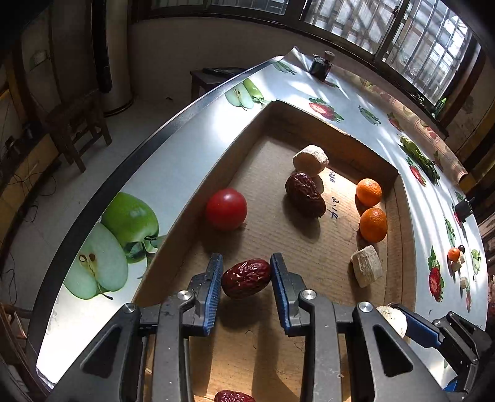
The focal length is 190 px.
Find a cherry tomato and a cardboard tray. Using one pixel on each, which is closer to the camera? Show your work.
Cherry tomato: at (227, 205), depth ~ 12.8 cm
Cardboard tray: at (248, 355), depth ~ 10.2 cm
Compare the depths: 10.2 < 12.8
Closer to the camera: cardboard tray
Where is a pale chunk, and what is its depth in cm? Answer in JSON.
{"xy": [367, 264], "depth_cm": 13.0}
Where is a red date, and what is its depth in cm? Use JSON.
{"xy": [246, 278], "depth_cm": 10.3}
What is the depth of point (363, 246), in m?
0.165
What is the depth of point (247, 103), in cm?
23.7
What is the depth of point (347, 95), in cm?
42.7
